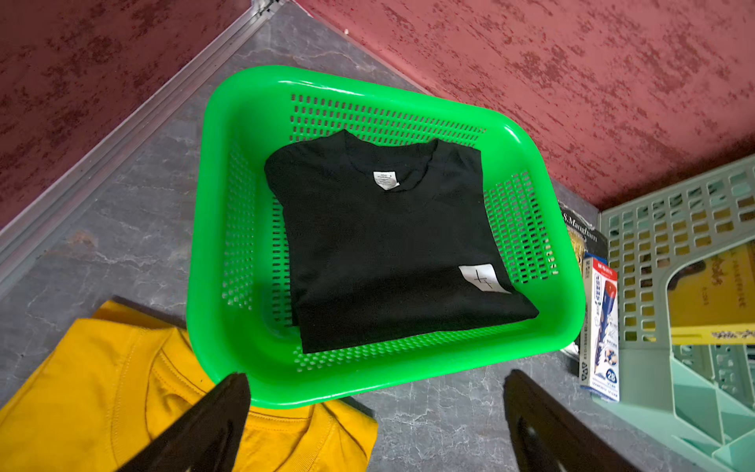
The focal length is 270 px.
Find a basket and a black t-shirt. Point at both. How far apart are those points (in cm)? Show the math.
Basket: pixel (276, 105), depth ≈ 25.9 cm
Black t-shirt: pixel (399, 271), depth ≈ 30.4 cm
Offset across the image ≈ 20.1 cm
Depth offset = 30.4 − 25.9 = 4.5 cm
Straight-line distance = √(offset across the image² + depth offset²) = √(20.1² + 4.5²) = 20.6 cm
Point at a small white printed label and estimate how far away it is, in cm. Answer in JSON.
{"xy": [478, 274], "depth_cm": 33.6}
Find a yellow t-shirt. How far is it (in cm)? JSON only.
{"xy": [122, 377], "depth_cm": 20.8}
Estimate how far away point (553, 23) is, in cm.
35.2
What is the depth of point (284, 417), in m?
0.24
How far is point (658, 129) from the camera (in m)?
0.40
